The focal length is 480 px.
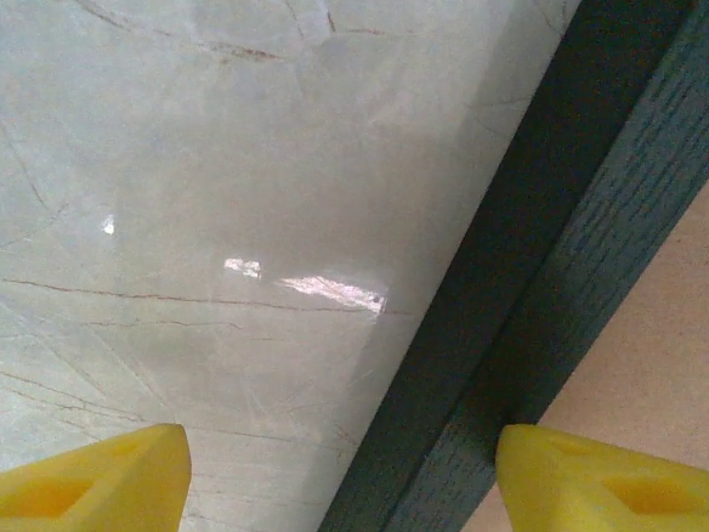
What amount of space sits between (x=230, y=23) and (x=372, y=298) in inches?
2.29

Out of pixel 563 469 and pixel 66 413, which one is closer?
pixel 563 469

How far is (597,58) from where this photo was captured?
0.246ft

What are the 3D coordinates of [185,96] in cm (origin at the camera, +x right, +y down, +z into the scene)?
(-2.9, -2.9, 7.9)

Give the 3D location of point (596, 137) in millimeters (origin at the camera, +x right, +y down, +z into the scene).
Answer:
(37, -19, 73)

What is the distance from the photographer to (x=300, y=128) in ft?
0.276

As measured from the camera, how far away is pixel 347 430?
0.120m

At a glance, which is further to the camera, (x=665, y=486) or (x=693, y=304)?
(x=693, y=304)

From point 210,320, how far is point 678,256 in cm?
10.2

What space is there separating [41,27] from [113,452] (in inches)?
2.69

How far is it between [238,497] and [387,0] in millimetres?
123

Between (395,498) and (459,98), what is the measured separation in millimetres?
81

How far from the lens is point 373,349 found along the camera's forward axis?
0.358 ft

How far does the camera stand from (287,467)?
0.124 m

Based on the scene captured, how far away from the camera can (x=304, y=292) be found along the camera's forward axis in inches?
3.93

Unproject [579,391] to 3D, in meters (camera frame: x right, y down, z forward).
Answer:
(0.057, 0.032, 0.121)

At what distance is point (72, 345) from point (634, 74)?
114mm

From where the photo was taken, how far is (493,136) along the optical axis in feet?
0.293

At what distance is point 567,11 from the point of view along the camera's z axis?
8.1 cm

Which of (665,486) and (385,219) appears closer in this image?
(665,486)

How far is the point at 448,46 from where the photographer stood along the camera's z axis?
8.1 cm
